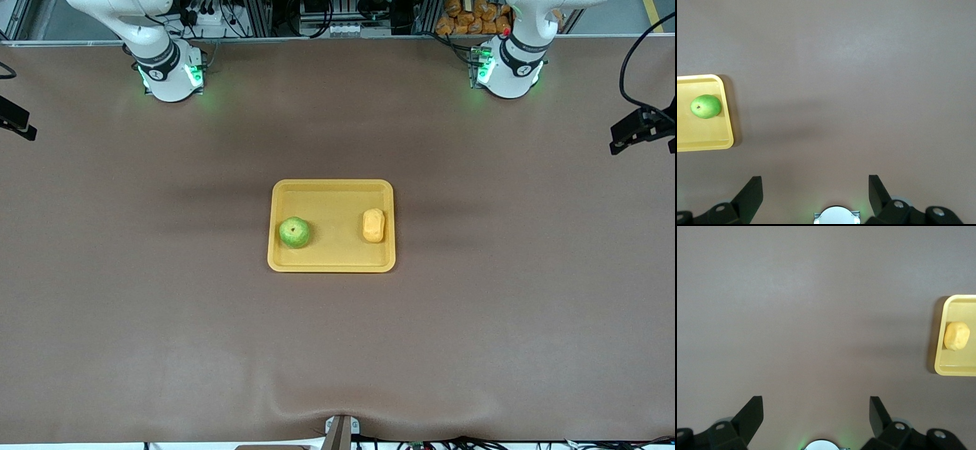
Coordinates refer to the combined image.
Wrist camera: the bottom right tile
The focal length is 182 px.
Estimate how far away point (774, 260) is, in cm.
55.7
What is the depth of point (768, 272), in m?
0.566
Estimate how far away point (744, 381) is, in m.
0.659
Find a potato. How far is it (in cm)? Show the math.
Location: (957, 335)
Opposite edges: (953, 350), (960, 321)
Apparent size = √((960 - 953)² + (350 - 321)²) = 30 px
Physical size ≈ 9.1 cm
Distance from the camera = focal length × physical size / apparent size = 182 × 9.1 / 30 = 55.2 cm
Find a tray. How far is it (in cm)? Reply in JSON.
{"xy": [941, 366], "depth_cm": 60.9}
